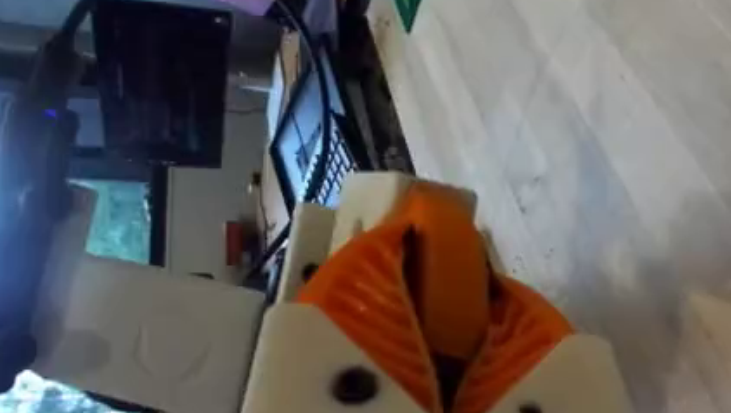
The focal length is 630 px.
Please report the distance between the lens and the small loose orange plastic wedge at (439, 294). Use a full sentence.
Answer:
The small loose orange plastic wedge at (439, 294) sits 17.5 cm from the camera.
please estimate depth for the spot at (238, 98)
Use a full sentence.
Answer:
From where the picture was taken, the spot at (238, 98) is about 250.2 cm away.
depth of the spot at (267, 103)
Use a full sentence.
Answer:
From the lens, the spot at (267, 103) is about 239.3 cm away.
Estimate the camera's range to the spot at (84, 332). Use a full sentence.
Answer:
The camera sees the spot at (84, 332) at a depth of 29.3 cm.
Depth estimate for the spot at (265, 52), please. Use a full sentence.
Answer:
The spot at (265, 52) has a depth from the camera of 239.0 cm.
